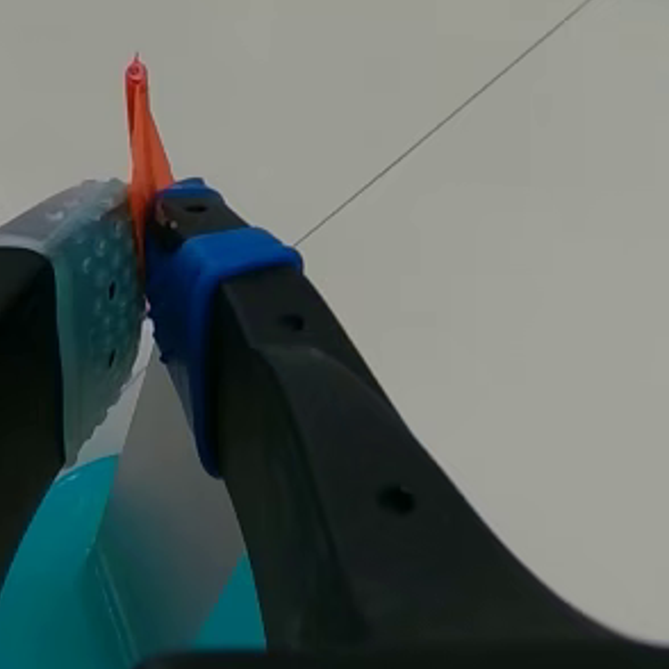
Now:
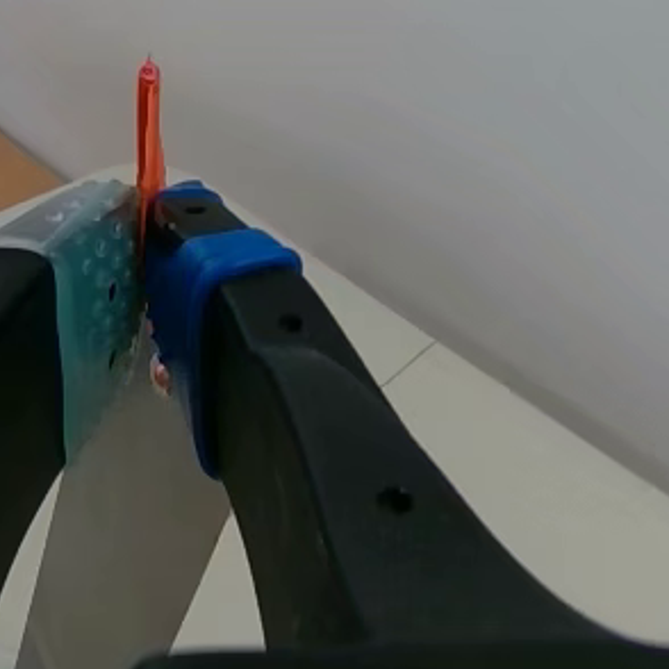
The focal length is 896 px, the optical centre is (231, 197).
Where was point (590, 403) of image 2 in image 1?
out of view
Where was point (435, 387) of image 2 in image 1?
[634, 19]
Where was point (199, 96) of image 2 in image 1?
out of view
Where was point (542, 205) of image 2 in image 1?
out of view
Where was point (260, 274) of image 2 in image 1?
on the gripper
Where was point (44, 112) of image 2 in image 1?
out of view
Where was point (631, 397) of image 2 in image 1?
out of view
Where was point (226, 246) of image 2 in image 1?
on the gripper
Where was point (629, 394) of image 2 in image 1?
out of view
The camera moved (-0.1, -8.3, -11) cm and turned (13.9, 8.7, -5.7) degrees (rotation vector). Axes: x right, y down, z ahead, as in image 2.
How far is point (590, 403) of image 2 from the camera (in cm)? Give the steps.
Match in image 1: out of view, so can't triangulate
Depth by eye ≈ 70.4 cm
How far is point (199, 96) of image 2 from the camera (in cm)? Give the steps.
Match in image 1: out of view, so can't triangulate
Depth by eye ≈ 86.3 cm
